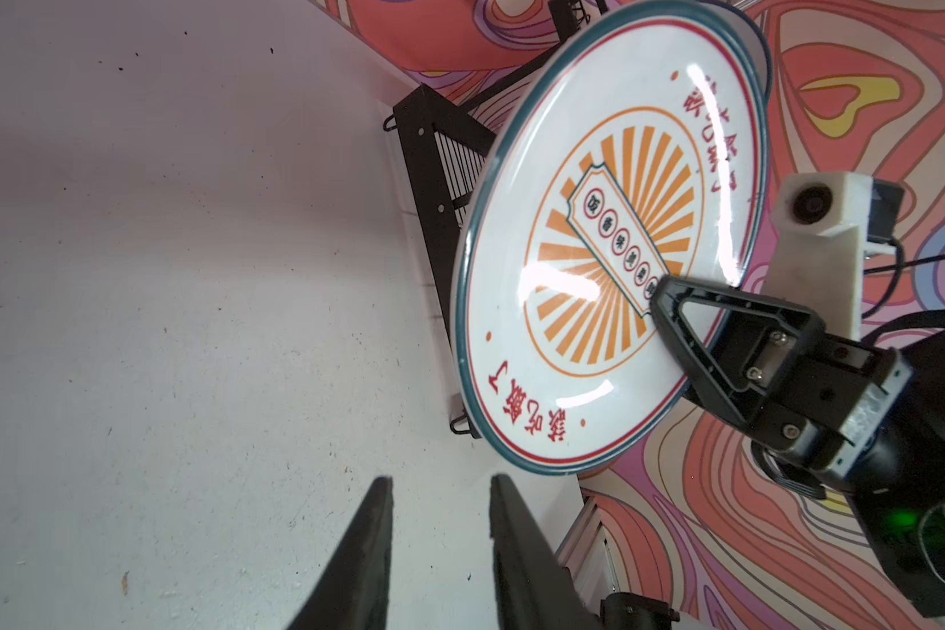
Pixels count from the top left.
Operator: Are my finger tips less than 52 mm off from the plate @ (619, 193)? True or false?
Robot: false
